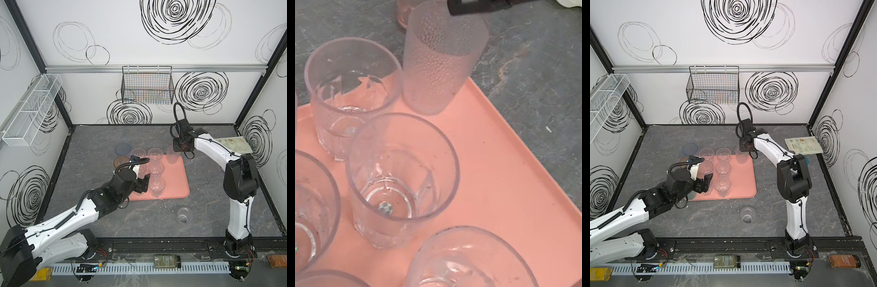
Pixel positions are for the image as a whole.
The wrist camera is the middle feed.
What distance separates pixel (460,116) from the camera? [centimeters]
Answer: 39.6
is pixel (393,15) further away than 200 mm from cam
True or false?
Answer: true
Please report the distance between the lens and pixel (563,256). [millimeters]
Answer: 341
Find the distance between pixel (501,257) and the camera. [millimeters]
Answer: 238
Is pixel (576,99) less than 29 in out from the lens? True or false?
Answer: true
